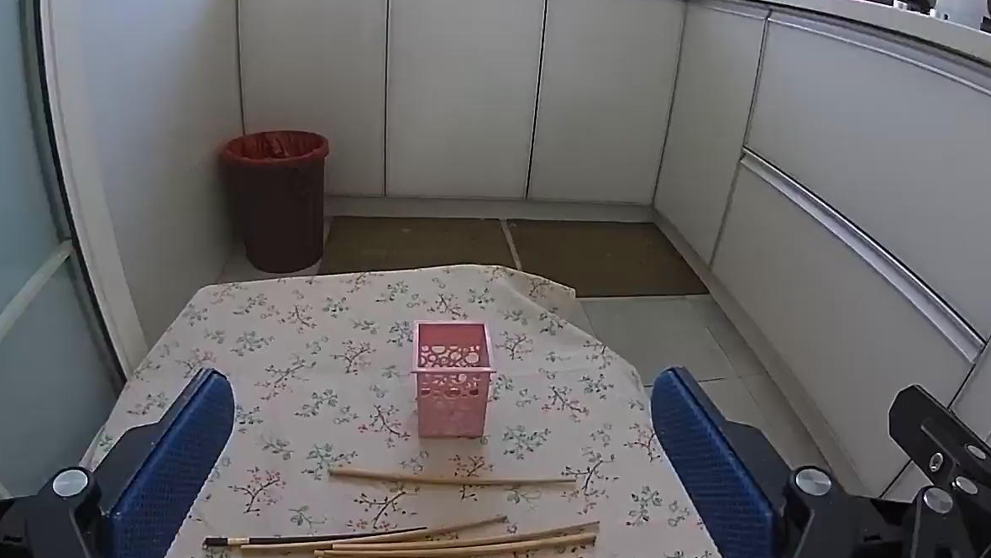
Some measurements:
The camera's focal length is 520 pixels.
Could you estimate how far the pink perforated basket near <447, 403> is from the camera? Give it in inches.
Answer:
19.1 inches
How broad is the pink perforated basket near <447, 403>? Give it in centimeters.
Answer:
6.9 centimeters
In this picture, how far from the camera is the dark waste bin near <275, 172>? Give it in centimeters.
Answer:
110.1 centimeters
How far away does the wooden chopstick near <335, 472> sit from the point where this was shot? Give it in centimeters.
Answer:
45.5 centimeters
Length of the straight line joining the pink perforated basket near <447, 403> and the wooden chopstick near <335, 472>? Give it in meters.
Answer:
0.130 meters
